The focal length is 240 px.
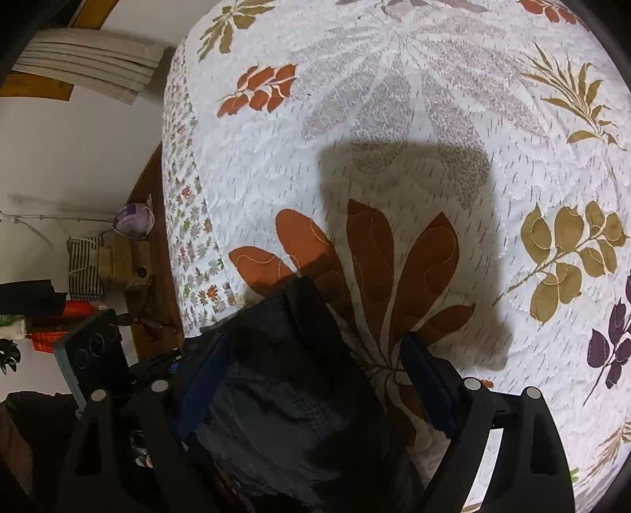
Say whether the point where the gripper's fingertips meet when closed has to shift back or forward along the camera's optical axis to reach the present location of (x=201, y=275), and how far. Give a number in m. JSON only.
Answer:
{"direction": "forward", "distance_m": 0.059}

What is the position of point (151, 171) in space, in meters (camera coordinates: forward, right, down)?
(1.168, -1.020, -0.604)

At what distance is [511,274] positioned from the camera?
3.49 inches

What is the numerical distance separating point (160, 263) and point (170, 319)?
33.6 centimetres

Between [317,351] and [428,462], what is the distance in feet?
0.364

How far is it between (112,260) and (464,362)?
158.2 cm

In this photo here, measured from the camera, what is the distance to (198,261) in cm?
18.9

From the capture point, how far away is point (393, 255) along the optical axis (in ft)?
0.384

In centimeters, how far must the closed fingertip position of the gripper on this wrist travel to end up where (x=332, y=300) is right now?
2.1

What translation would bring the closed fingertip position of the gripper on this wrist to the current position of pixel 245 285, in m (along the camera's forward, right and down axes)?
(0.035, -0.050, -0.024)

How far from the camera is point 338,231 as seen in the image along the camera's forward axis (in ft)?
0.430

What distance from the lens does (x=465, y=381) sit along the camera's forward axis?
6.9 cm

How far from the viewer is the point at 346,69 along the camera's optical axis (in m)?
0.118

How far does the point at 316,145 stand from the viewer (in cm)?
13.1

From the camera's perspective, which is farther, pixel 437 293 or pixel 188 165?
pixel 188 165

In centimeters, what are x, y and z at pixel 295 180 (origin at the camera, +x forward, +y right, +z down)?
(13.9, -1.2, -5.3)

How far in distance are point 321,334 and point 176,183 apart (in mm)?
210

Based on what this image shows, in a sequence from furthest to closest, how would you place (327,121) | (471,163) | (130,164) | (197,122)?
1. (130,164)
2. (197,122)
3. (327,121)
4. (471,163)

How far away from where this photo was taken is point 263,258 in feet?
0.509

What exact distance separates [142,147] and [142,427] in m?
1.472

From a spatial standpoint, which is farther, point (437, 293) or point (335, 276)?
point (335, 276)

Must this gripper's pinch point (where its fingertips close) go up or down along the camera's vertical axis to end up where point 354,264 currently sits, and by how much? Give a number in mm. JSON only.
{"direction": "up", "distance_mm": 38}

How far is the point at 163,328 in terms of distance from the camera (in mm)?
1164

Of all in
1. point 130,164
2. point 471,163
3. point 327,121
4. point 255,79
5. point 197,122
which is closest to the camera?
point 471,163

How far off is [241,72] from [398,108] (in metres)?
0.156

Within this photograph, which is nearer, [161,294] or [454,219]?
[454,219]

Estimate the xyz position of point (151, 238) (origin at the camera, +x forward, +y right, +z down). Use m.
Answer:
(1.314, -1.068, -0.195)
